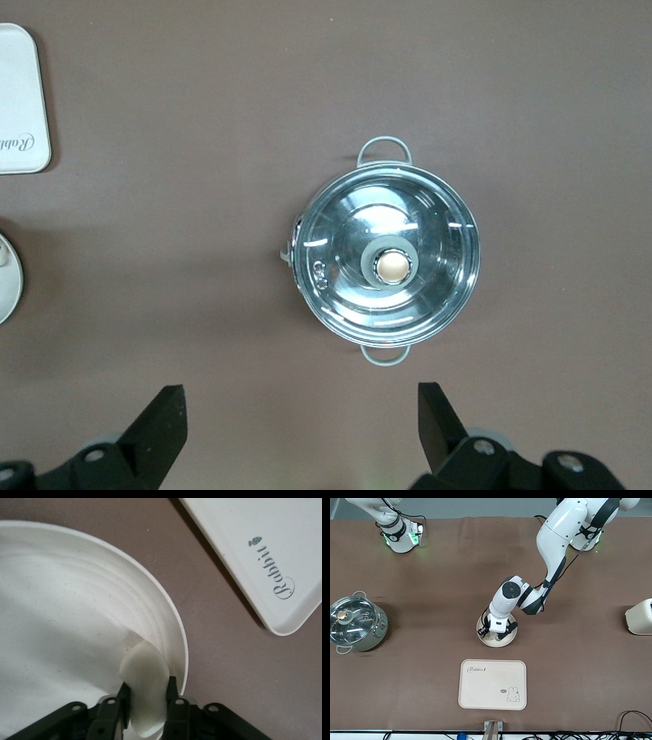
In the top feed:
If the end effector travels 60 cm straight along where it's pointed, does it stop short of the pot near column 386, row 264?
nope
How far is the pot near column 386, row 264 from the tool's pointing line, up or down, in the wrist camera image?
0.3 cm up
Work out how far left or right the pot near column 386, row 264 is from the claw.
8.2 cm to the right
